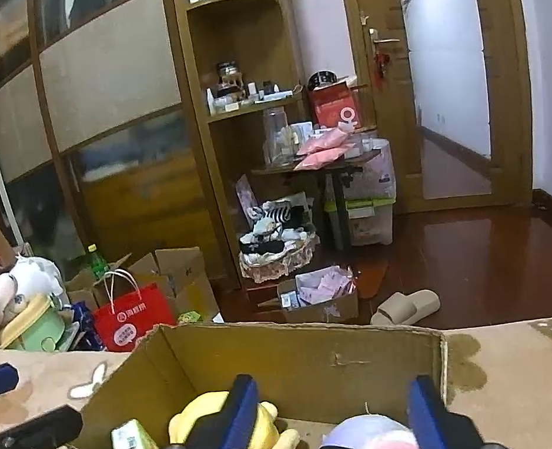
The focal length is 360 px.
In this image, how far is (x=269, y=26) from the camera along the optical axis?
1.311 m

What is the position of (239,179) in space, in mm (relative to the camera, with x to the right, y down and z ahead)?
(-147, -180, 1446)

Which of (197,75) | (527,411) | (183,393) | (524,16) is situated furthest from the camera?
(524,16)

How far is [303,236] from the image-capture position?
132.9 centimetres

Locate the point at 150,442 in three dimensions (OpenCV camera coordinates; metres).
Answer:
(-0.104, 0.159, 0.230)

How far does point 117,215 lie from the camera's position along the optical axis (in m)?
1.517

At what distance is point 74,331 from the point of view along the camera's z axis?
2.944 feet

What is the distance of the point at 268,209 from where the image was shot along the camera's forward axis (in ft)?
4.615

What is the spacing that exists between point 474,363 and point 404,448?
18.7cm

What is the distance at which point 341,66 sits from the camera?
163.6cm

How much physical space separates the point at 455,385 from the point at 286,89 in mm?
1326

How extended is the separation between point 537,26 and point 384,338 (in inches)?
79.19

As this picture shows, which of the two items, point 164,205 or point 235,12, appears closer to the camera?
point 235,12

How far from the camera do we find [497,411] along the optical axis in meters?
0.230

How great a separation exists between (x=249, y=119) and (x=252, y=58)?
0.262 m

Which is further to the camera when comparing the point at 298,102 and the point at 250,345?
the point at 298,102

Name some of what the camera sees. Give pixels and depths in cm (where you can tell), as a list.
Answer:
- yellow plush (194, 412)
- green tissue pack (133, 443): 21.6 cm
- purple plush (352, 436): 20.7 cm
- cardboard box (288, 356): 26.1 cm

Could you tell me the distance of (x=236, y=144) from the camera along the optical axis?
4.668 feet
